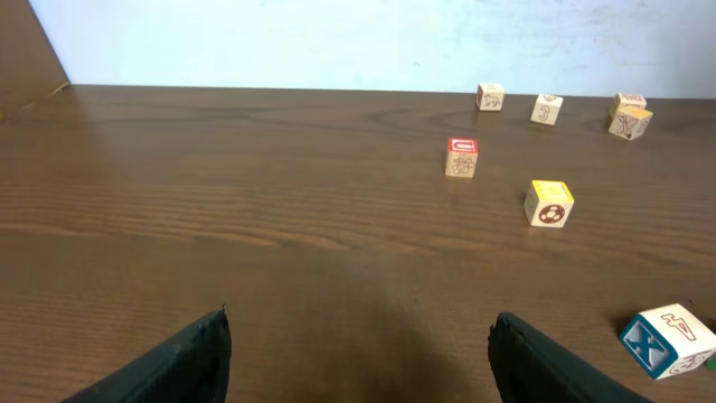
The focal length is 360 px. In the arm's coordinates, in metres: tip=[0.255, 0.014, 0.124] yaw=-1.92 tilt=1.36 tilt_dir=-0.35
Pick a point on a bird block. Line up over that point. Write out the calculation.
Bird block: at (669, 341)
Going straight down, the gripper lands: below the picture
Error right in the picture ≈ 0.177 m
Error up in the picture ≈ 0.058 m
Picture right, in the arm's axes = (cos(yaw), sin(yaw)) = (cos(-1.92), sin(-1.92)) = (-0.342, -0.940)
Picture up, in the arm's axes = (-sin(yaw), cos(yaw)) = (0.940, -0.342)
Move = error right * picture right + error up * picture up = 0.177 * (-0.342, -0.940) + 0.058 * (0.940, -0.342) = (-0.006, -0.186) m
Goal = tip + move = (0.255, 0.014) + (-0.006, -0.186) = (0.249, -0.172) m
Length of the move = sqrt((-0.006)^2 + (-0.186)^2) = 0.186 m
Lined up before moving (within 0.02 m)? 0.186 >= 0.02, so no
